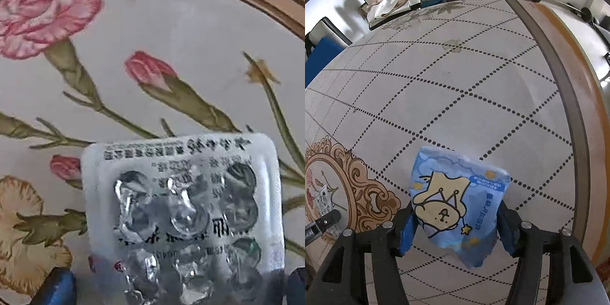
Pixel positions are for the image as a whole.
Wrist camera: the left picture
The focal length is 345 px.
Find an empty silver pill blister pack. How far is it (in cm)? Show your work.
Position in the image: (186, 270)
Edges: (101, 286), (283, 269)
Apparent size = sqrt((283 - 101)**2 + (286 - 269)**2) = 183 px
Actual size ~ 6.3 cm
Distance = focal length * actual size / apparent size = 345 * 6.3 / 183 = 11.9 cm
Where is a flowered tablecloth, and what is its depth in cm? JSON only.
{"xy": [177, 22], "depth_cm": 11.4}
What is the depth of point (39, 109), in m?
0.115
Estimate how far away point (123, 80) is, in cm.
11.5
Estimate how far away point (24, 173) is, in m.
0.116
